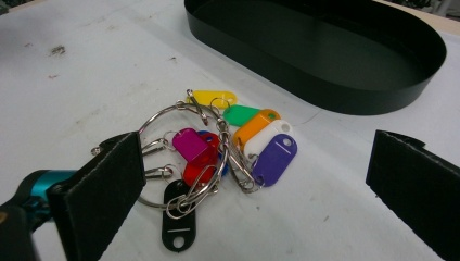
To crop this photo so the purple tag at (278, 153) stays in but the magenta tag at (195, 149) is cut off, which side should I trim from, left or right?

Left

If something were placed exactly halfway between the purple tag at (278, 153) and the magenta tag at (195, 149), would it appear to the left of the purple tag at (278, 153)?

Yes

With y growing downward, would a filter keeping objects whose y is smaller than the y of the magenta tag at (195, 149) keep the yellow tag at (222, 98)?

Yes

